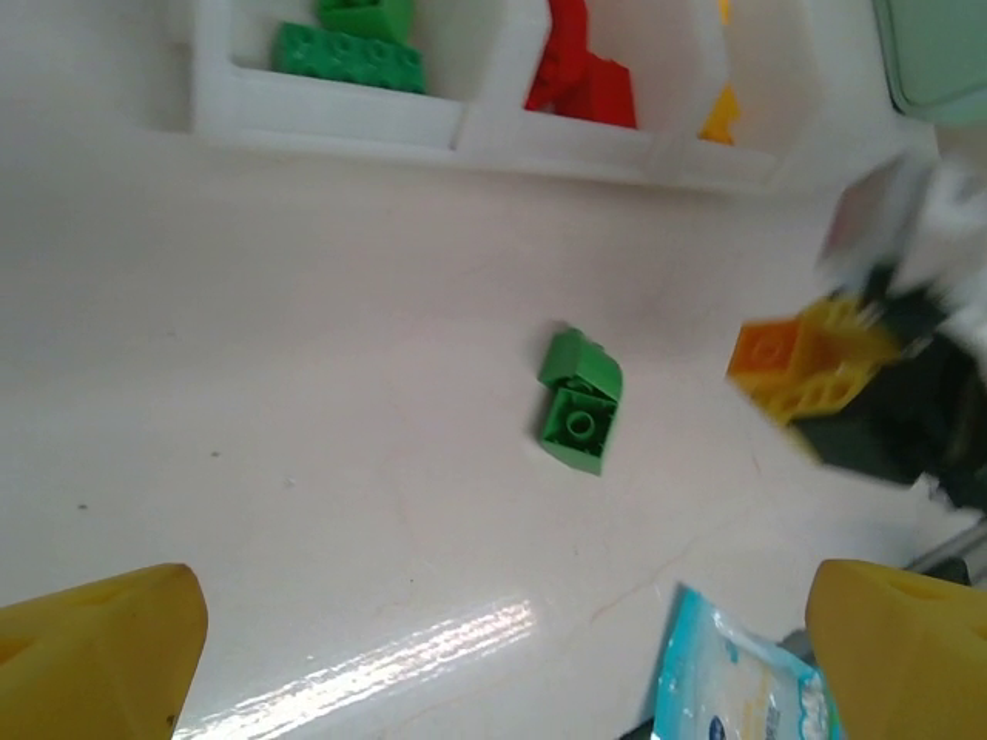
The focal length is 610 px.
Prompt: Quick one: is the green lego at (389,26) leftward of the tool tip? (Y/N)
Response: Y

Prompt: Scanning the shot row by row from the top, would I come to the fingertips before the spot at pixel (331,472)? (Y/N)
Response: N

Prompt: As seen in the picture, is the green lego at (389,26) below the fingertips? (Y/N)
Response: N

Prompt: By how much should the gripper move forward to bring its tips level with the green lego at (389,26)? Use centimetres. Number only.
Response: 23.7

